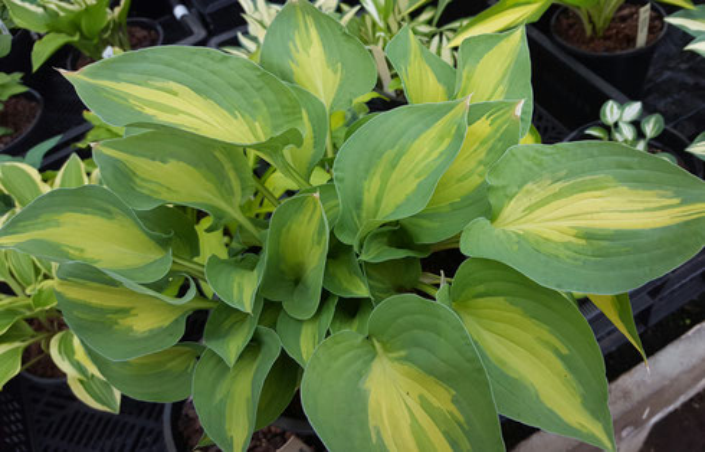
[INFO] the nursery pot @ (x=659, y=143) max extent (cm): 14.0
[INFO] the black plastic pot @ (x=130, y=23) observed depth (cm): 125.3
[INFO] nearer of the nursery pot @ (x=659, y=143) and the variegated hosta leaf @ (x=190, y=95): variegated hosta leaf
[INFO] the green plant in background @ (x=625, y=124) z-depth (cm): 81.7
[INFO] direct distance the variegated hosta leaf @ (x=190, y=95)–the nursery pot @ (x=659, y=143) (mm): 524
